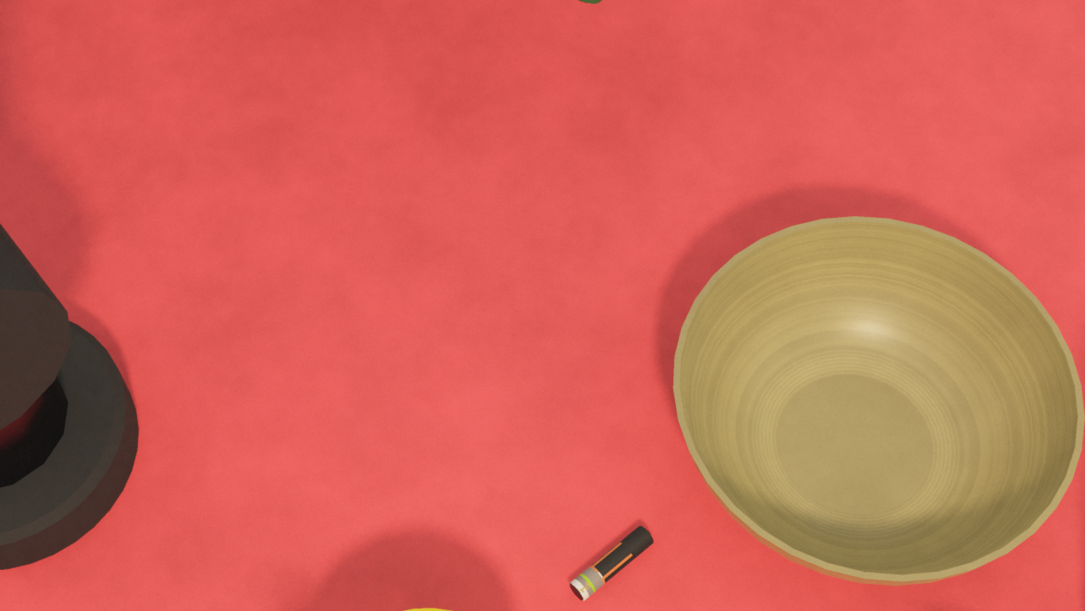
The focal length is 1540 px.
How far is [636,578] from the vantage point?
71.9 centimetres

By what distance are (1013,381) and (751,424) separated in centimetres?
12.6

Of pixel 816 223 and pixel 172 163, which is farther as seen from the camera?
pixel 172 163

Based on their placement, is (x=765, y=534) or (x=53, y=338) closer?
(x=53, y=338)

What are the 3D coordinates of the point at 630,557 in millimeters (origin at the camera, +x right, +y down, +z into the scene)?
(41, 117, 715)

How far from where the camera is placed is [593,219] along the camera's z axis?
32.27 inches

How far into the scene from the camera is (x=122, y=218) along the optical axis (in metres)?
0.820

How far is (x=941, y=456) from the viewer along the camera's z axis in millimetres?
745

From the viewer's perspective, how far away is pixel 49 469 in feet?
2.324

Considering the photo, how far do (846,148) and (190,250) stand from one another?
14.08 inches

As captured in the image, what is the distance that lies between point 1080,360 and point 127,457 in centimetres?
47.3

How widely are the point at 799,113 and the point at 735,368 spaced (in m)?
0.178

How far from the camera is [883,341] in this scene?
77.0 centimetres

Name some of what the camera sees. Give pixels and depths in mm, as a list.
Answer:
- bowl [878, 400]: 761 mm

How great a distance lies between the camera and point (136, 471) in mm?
746

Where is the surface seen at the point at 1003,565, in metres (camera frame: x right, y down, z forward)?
(0.216, 0.122, 0.722)

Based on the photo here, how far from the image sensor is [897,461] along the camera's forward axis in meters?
0.744

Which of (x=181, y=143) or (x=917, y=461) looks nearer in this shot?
(x=917, y=461)
